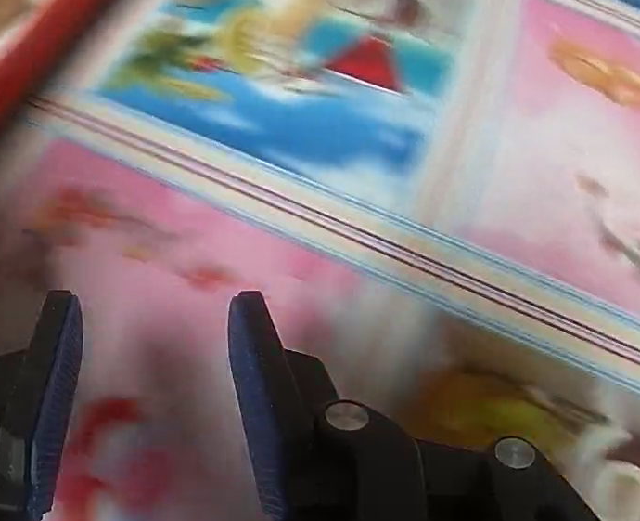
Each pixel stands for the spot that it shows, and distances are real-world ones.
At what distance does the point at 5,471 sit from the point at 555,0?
0.834 ft

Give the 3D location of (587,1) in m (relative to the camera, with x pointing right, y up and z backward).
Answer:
(0.129, 0.105, -0.220)

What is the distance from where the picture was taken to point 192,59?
0.202 meters

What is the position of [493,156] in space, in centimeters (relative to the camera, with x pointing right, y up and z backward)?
(6.1, 3.2, -18.8)

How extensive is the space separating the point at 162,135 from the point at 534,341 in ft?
0.461

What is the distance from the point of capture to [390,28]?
0.210m

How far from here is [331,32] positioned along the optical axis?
0.684 ft

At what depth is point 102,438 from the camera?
5.79 inches

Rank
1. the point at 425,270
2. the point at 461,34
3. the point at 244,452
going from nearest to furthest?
the point at 244,452 < the point at 425,270 < the point at 461,34

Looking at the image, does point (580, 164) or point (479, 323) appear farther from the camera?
point (580, 164)

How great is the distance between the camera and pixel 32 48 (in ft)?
0.576

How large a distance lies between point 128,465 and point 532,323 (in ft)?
0.402

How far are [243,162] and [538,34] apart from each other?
0.134 meters

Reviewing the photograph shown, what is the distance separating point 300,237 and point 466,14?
0.391 feet

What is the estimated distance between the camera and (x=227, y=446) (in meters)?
0.150

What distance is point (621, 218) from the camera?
0.180m

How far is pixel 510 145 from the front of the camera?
0.624 ft

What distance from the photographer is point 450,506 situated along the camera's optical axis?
0.238ft

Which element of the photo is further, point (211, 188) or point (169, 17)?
point (169, 17)

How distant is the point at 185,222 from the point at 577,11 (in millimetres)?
189

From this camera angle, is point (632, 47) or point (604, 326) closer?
point (604, 326)

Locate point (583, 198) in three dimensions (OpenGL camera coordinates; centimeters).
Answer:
(9.3, 1.7, -18.3)

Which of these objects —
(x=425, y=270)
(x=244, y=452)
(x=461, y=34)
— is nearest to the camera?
(x=244, y=452)
